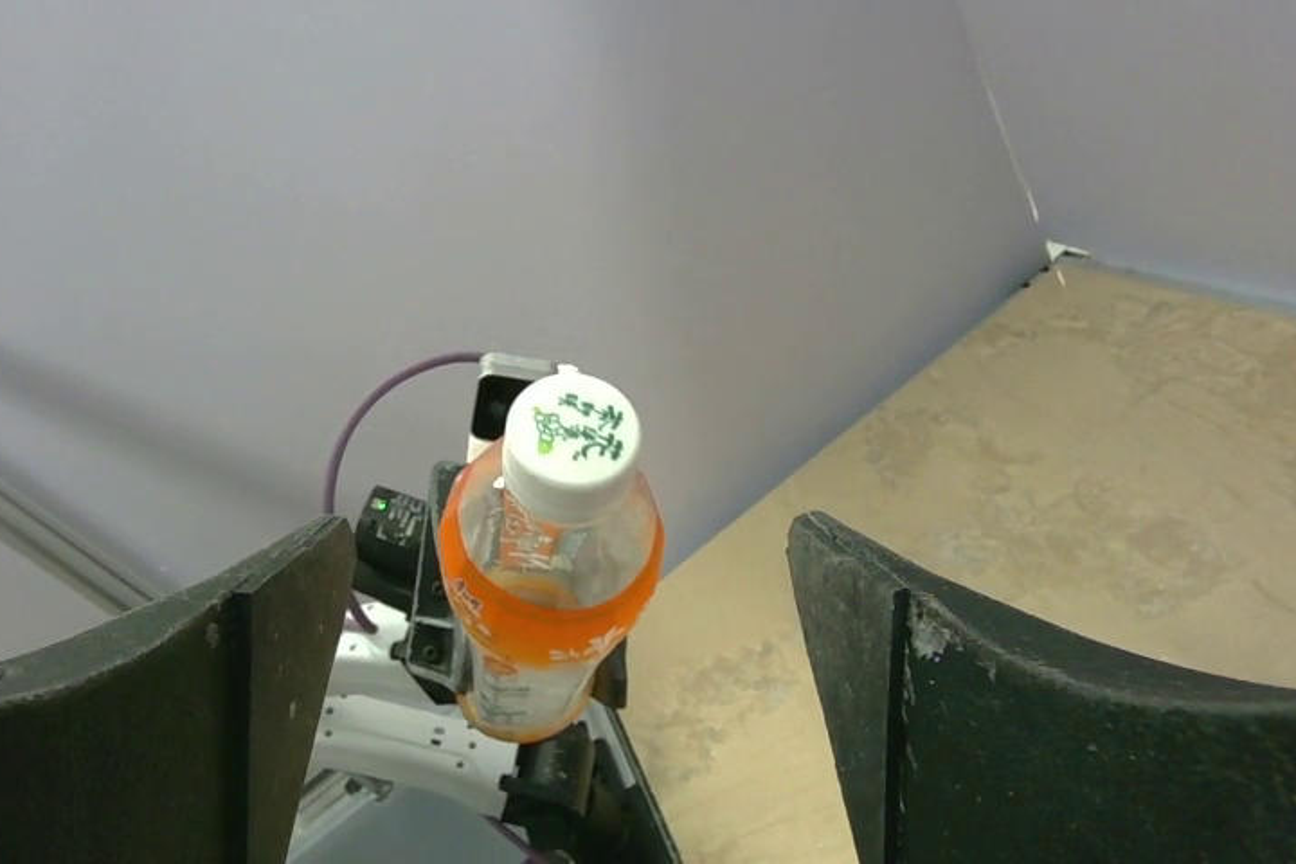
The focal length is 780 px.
<question>Across, is the cap bigger than 5 cm? Write 1 for yes and 0 for no.</question>
<answer>0</answer>
<question>In this picture, how far from the camera is the cap? (Unit: cm)</question>
<answer>16.4 cm</answer>
